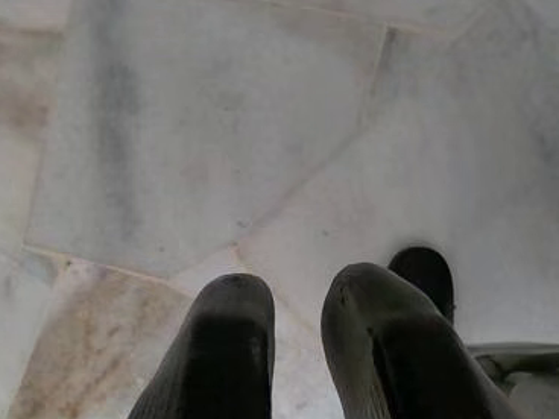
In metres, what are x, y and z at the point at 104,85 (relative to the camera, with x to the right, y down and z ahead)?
(-0.195, -0.136, 0.686)

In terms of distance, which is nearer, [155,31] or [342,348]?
[342,348]

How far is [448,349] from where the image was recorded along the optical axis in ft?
0.23

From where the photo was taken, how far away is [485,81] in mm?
649

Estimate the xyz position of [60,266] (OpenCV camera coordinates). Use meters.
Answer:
(-0.249, 0.065, 0.687)

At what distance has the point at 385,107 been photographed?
0.66m

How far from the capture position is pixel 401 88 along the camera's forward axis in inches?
25.80

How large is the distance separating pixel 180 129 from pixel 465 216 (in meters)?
0.32

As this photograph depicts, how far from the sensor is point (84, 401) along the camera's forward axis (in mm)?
681

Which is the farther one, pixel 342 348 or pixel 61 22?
pixel 61 22

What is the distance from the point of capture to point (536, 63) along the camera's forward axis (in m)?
0.65

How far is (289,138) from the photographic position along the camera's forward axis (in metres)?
0.67

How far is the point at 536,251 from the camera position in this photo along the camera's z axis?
0.64 meters

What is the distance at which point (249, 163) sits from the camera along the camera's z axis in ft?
2.19

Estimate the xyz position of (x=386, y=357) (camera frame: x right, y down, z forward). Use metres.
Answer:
(0.012, 0.017, 0.069)

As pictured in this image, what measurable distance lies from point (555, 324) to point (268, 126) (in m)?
0.36

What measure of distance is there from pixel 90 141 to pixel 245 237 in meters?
0.20

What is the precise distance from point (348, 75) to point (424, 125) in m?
0.10

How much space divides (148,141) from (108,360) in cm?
24.9

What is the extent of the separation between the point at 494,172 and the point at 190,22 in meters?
0.36
